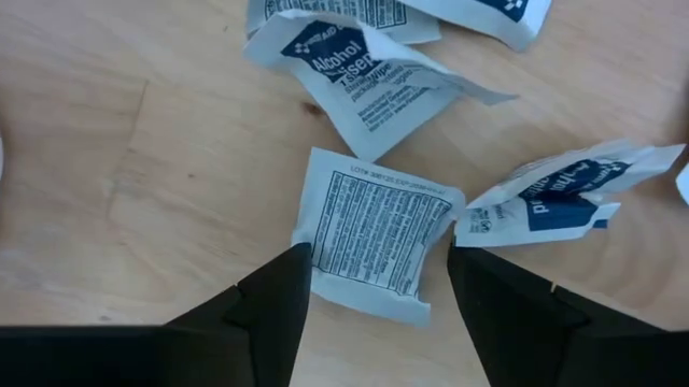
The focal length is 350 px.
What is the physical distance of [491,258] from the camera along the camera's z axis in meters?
0.09

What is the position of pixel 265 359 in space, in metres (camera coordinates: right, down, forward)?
(-0.015, 0.031, 0.065)

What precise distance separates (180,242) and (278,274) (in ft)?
0.16

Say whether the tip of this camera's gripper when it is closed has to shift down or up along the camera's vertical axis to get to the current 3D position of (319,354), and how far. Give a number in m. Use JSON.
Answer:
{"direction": "down", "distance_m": 0.037}

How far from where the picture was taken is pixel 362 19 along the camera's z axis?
0.08 metres

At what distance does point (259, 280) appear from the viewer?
0.249 feet

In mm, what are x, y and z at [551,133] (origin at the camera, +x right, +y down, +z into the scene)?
(58, -17, 97)

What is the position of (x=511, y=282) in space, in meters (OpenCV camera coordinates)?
(0.036, 0.019, 0.074)

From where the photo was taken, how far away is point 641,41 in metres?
0.09

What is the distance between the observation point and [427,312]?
11.0 cm

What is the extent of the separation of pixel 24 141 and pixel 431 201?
12.3 cm

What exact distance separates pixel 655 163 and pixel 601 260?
35 millimetres

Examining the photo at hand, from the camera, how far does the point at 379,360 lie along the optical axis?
0.397 ft

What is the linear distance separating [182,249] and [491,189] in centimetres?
9.7

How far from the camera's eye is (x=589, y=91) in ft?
0.31

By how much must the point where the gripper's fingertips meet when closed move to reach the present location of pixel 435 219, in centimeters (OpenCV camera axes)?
(1.5, -1.2, -0.9)

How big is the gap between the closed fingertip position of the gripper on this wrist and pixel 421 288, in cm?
1.9

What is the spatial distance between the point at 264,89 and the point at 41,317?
0.12 metres

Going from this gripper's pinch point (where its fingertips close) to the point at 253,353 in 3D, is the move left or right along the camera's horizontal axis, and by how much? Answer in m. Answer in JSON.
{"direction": "left", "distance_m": 0.026}

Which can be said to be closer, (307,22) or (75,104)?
(307,22)

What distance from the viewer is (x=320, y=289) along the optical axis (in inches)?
4.29

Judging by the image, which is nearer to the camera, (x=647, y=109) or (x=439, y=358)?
(x=647, y=109)

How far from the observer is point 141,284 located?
0.382 ft

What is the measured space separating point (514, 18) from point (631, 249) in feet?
0.26

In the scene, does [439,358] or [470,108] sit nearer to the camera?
[470,108]
